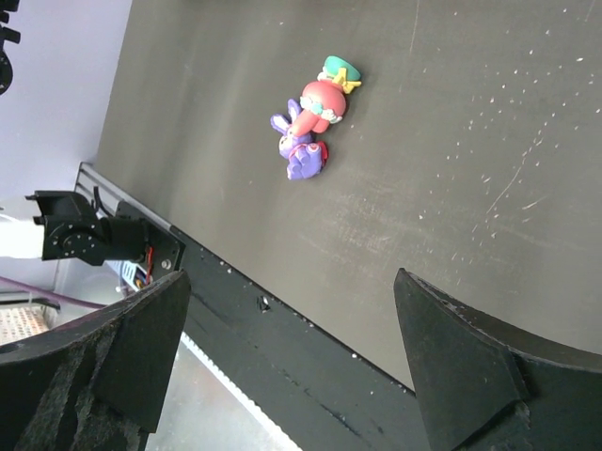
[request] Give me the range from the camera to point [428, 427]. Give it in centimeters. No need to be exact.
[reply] 11 cm
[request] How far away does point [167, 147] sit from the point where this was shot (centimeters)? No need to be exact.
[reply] 55 cm
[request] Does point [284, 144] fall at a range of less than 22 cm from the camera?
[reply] no
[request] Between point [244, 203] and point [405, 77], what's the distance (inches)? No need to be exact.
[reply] 9 in
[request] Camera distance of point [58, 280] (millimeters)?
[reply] 785 mm
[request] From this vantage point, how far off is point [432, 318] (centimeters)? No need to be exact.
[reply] 11 cm
